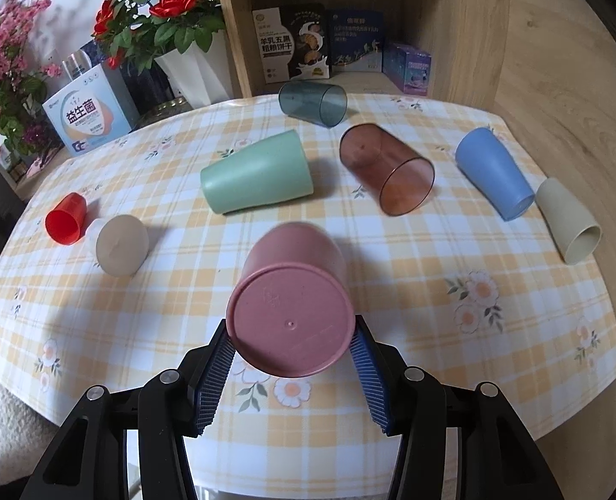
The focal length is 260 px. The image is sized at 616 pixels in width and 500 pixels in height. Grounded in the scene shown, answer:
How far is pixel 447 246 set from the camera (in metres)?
0.24

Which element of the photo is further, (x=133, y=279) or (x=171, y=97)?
(x=171, y=97)

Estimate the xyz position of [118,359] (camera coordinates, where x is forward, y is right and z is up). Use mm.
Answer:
(184, -176, -101)

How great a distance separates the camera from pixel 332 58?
0.60 meters

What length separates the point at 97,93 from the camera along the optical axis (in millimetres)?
421

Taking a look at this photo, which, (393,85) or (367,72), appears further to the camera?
(367,72)

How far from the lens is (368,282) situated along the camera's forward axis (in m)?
0.22

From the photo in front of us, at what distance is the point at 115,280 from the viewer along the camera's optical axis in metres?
0.24

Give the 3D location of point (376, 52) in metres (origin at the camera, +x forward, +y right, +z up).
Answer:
(0.582, 0.206, 0.565)

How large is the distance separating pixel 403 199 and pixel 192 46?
448 millimetres

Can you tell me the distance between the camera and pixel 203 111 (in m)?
0.45

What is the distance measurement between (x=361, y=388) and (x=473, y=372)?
0.10 m

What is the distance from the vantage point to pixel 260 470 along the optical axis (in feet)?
0.44

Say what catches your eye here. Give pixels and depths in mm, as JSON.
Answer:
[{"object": "pink cup", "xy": [290, 302], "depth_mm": 102}, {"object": "checked tablecloth", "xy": [423, 277], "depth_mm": 220}]

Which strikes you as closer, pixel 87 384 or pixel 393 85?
pixel 87 384

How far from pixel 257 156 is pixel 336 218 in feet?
0.33

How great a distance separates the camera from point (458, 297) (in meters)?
0.20

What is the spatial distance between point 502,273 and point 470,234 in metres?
0.06
